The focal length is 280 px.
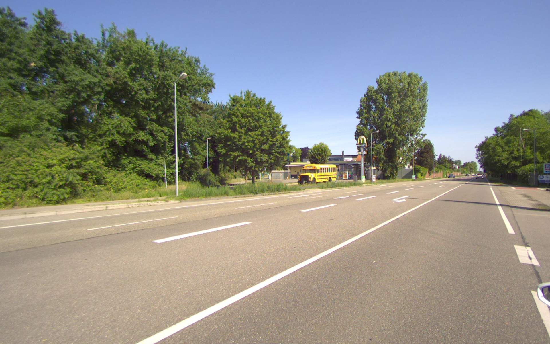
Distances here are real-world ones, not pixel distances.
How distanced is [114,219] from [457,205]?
1377 cm

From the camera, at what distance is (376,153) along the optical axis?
2737 inches

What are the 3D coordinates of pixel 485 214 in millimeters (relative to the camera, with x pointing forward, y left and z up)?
(9883, -7306, -1363)

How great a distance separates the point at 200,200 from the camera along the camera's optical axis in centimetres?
1617

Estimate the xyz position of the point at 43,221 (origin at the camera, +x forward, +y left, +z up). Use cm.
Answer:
(922, 762, -149)

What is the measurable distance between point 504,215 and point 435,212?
2293mm

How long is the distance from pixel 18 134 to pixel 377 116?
76.2 meters

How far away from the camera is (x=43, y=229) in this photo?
7.60m

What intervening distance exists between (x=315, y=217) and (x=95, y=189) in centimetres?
1540

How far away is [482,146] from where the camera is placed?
5234 cm

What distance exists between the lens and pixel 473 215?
9.78m

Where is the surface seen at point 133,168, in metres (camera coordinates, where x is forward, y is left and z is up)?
(25.33, 12.85, 0.50)

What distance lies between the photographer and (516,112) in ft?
172

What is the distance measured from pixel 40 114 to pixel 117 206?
1006 centimetres

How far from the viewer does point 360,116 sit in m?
70.2

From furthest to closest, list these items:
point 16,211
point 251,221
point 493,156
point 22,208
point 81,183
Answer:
point 493,156
point 81,183
point 22,208
point 16,211
point 251,221

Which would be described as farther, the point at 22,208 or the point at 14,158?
the point at 14,158

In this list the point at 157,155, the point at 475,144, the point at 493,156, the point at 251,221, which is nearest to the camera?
the point at 251,221

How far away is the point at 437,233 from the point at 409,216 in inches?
98.7

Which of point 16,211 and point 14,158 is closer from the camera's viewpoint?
point 16,211

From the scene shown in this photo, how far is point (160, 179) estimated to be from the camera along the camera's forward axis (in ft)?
91.1

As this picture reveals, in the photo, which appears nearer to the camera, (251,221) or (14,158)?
(251,221)

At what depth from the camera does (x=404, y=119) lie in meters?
64.4
